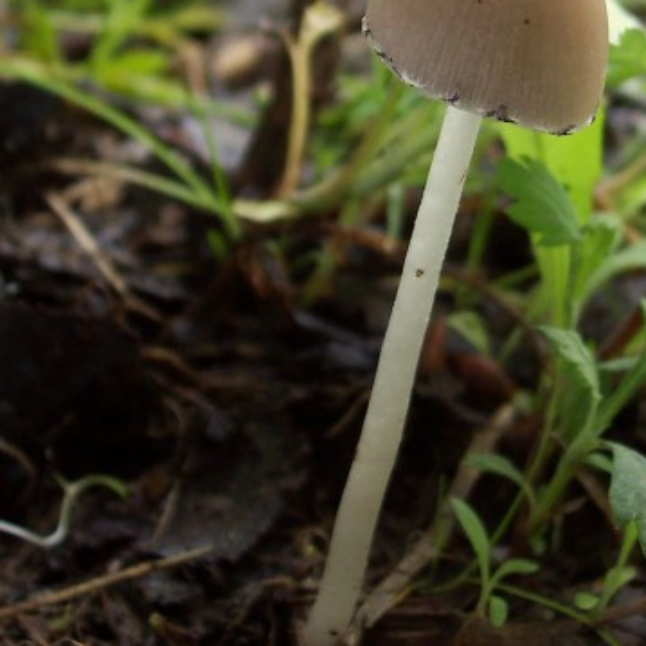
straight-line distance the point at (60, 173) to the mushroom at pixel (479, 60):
4.5 inches.
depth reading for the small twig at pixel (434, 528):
7.8 inches.
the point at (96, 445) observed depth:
8.2 inches.
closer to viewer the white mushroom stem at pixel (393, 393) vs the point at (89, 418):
The white mushroom stem at pixel (393, 393).
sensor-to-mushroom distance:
6.0 inches.
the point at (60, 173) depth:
9.9 inches.
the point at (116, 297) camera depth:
8.9 inches.
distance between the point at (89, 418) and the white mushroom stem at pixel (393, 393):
2.0 inches.
